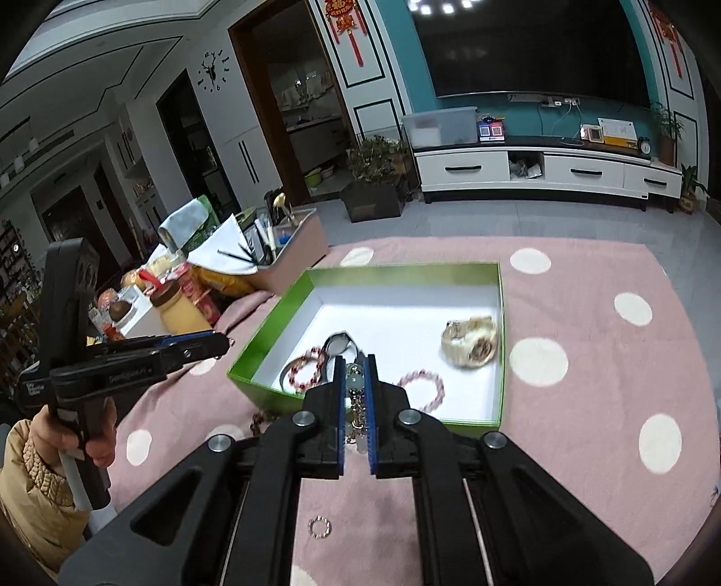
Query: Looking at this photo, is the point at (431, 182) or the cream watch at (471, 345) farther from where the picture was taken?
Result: point at (431, 182)
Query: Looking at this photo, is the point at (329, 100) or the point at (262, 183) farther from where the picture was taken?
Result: point at (329, 100)
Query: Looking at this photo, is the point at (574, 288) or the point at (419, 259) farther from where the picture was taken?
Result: point at (419, 259)
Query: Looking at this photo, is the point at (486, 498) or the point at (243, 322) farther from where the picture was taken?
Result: point at (243, 322)
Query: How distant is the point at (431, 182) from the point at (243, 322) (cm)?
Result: 159.0
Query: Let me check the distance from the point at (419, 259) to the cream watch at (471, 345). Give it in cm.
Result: 24.8
